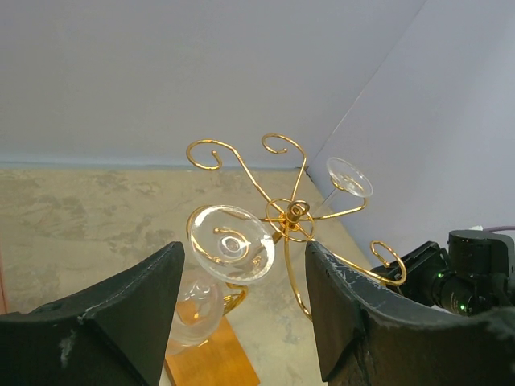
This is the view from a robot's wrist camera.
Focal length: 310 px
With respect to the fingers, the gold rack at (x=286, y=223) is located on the right.
